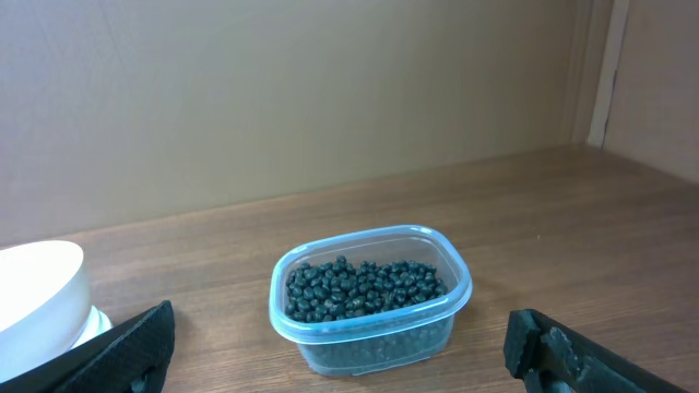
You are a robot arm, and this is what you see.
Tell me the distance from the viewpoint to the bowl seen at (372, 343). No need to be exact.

around 0.26 m

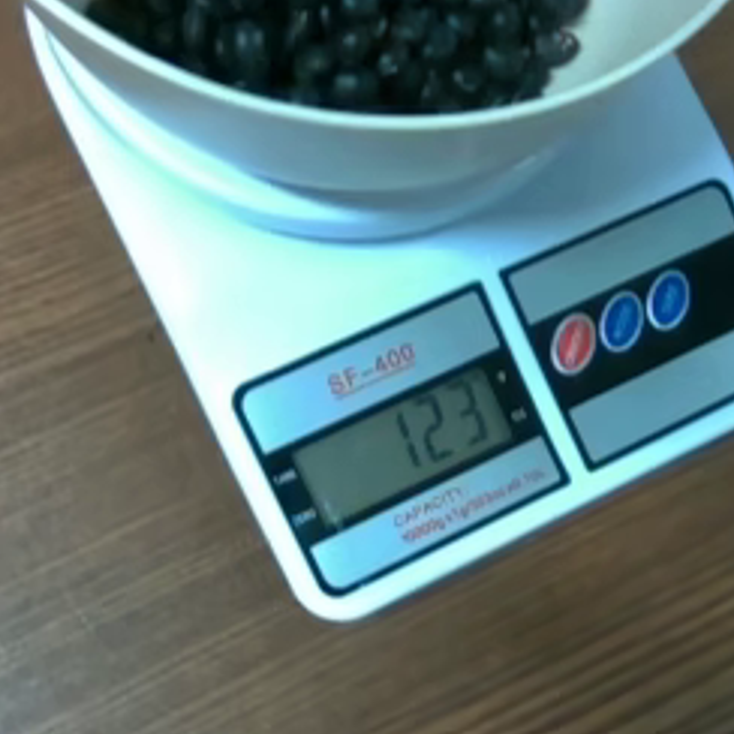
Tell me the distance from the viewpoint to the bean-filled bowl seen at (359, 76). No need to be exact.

around 0.21 m

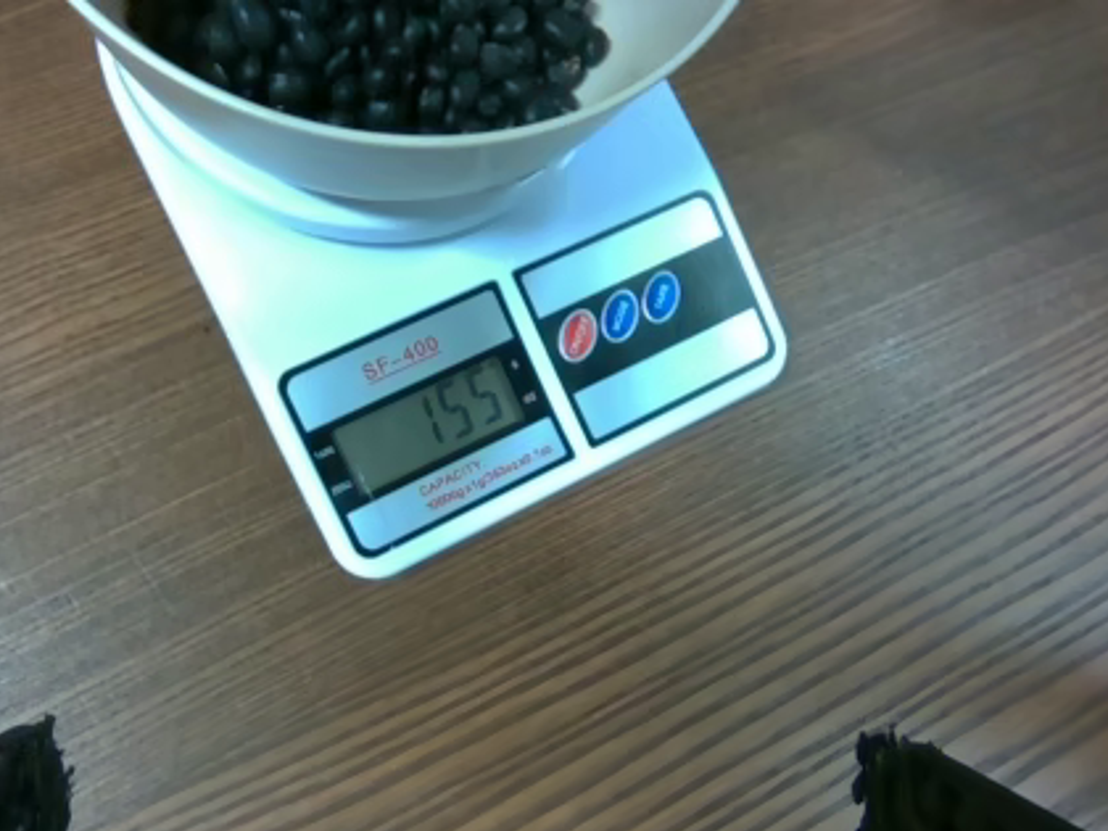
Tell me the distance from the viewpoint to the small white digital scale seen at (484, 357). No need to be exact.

around 0.24 m

